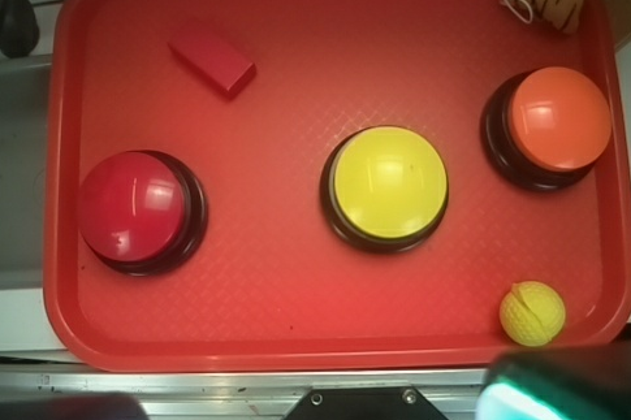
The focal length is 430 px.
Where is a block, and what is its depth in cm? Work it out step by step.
Pixel: (212, 57)
Edges: (197, 75), (226, 40)
Apparent size = sqrt((226 - 197)^2 + (75 - 40)^2) = 45 px
Actual size ≈ 3.2 cm
Distance = focal length * actual size / apparent size = 430 * 3.2 / 45 = 30.6 cm
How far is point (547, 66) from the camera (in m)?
0.280
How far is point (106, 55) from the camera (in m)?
0.305
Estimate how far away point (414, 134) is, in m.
0.274
